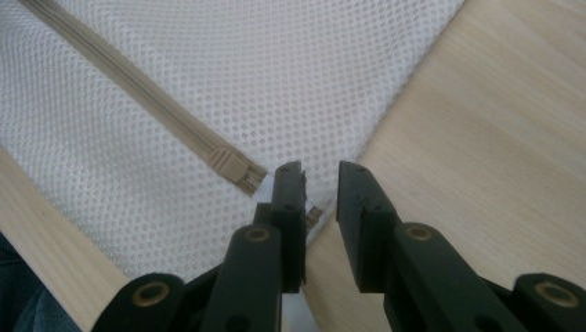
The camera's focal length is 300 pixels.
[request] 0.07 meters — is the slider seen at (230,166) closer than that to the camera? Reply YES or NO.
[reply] NO
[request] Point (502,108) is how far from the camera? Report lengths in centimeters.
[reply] Maybe 13.4 centimeters.
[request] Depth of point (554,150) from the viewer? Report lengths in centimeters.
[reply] I'd estimate 12.8 centimeters.
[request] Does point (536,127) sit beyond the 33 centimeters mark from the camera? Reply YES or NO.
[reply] NO
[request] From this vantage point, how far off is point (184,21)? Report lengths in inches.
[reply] Depth: 6.4 inches.
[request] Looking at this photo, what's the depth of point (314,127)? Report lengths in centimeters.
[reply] That's 12.7 centimeters.
